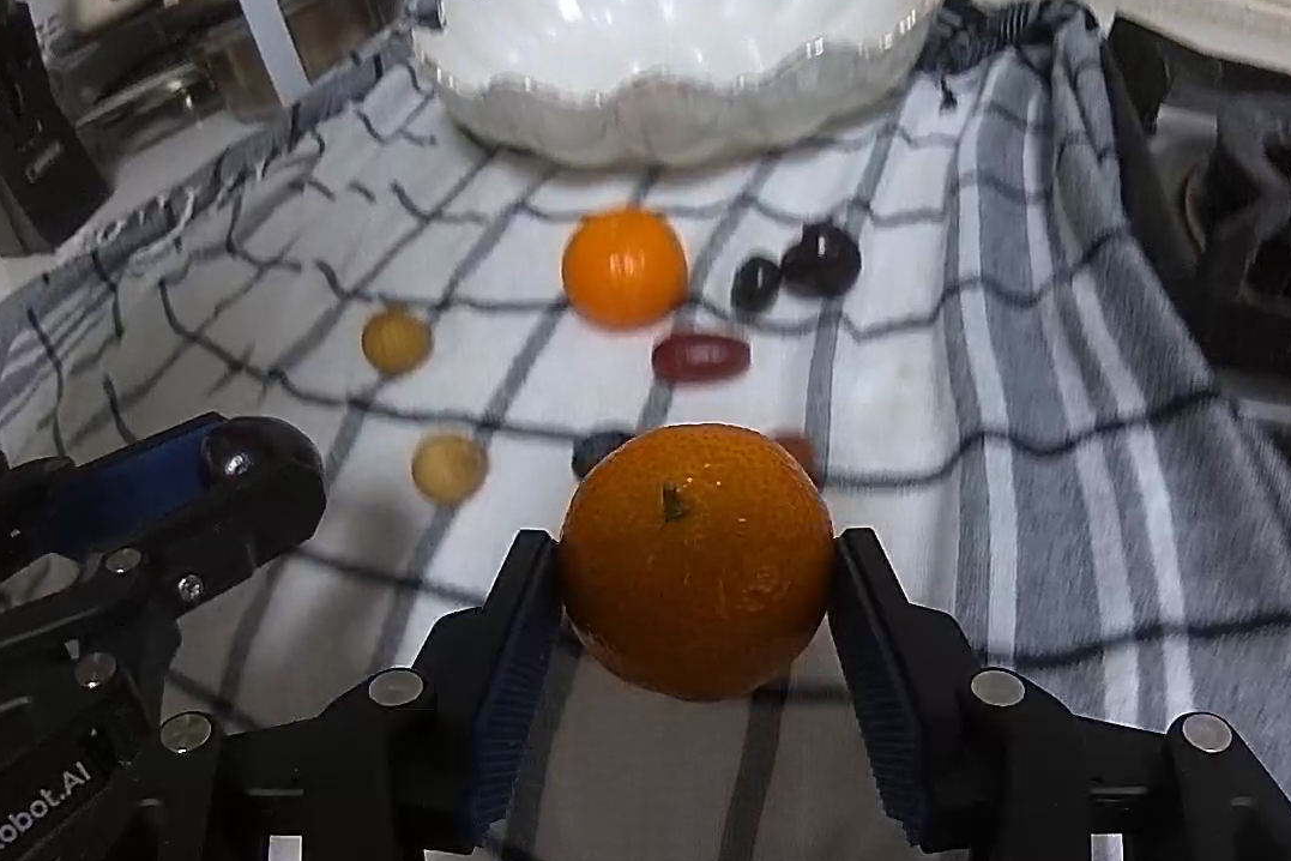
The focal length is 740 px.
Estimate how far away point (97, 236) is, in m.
0.408
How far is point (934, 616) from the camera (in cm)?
9.1
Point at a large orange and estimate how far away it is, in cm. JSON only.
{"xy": [693, 553], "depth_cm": 10.3}
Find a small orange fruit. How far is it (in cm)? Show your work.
Location: (626, 272)
Endpoints: (564, 284), (683, 254)
Span in pixels = sqrt((683 - 564)^2 + (284 - 254)^2) = 123 px
True span: about 4.3 cm
Distance = focal length * true span / span in pixels = 740 * 4.3 / 123 = 25.9 cm
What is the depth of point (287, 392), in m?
0.264
